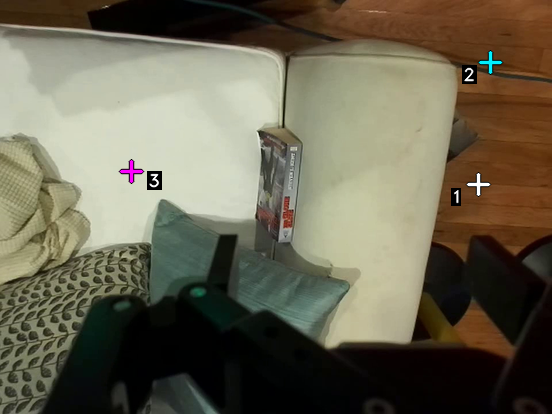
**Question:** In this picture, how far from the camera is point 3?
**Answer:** 75.3 cm.

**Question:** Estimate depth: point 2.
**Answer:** 116.0 cm.

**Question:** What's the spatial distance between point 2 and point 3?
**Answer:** 99.2 cm.

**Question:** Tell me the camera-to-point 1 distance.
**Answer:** 127.0 cm.

